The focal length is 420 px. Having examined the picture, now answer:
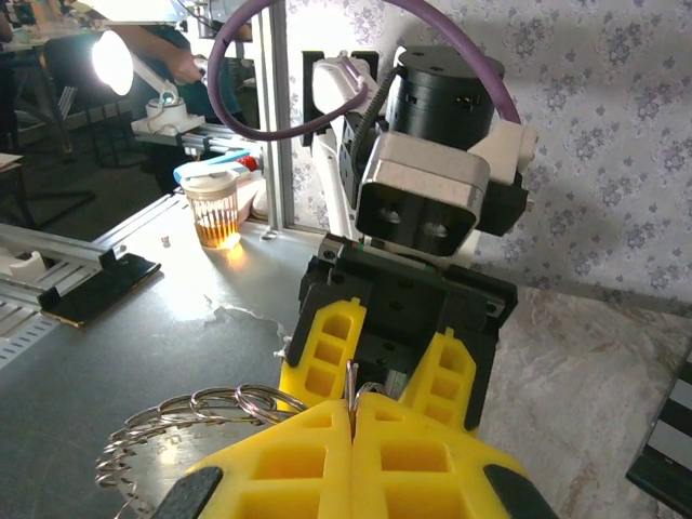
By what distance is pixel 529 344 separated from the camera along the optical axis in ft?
1.905

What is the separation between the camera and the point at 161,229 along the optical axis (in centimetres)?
81.2

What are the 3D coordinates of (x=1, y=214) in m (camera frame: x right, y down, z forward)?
(-1.711, -0.225, 2.067)

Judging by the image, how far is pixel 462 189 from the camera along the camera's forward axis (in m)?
0.139

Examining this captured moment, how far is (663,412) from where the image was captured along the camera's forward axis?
0.441m

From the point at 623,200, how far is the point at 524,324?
244mm

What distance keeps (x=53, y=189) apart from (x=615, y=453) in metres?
2.876

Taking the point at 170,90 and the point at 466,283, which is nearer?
the point at 466,283

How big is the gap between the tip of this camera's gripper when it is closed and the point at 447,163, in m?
0.090

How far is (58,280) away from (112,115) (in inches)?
105.05

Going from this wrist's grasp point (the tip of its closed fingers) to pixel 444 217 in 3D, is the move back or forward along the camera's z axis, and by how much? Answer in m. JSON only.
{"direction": "forward", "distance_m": 0.053}

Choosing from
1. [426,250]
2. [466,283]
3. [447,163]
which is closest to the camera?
[447,163]

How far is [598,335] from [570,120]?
311 millimetres

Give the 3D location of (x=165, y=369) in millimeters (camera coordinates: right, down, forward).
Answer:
(-227, 137, 525)

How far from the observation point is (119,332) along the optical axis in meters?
0.574

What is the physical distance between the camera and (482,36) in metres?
0.580

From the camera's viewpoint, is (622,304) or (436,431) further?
(622,304)

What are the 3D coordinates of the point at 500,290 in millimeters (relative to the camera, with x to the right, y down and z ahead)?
(72, 14, 198)

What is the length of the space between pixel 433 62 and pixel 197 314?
50.2cm

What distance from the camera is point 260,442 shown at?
72 millimetres

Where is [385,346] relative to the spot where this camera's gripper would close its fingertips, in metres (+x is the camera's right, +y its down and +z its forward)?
(0.018, 0.009, 0.124)

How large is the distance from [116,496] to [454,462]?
0.448 metres

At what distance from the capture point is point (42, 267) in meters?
0.689

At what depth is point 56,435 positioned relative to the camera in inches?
17.51

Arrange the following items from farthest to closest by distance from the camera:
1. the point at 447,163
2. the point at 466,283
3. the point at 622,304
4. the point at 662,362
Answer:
the point at 622,304 → the point at 662,362 → the point at 466,283 → the point at 447,163

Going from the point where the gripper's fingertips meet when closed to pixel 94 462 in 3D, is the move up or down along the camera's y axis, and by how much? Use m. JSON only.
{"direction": "down", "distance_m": 0.169}
